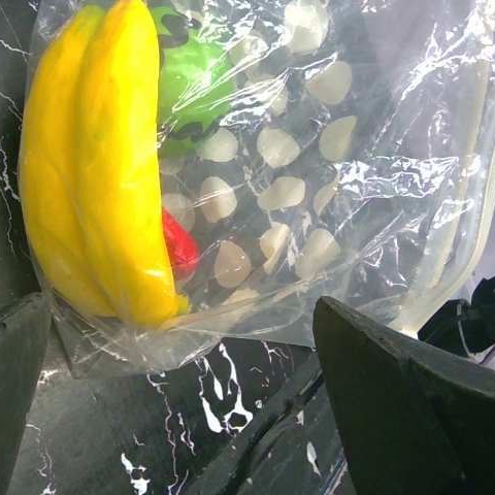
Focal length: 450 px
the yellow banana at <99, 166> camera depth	176 mm
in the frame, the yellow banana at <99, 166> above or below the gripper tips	above
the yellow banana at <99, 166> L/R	left
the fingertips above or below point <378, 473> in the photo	above
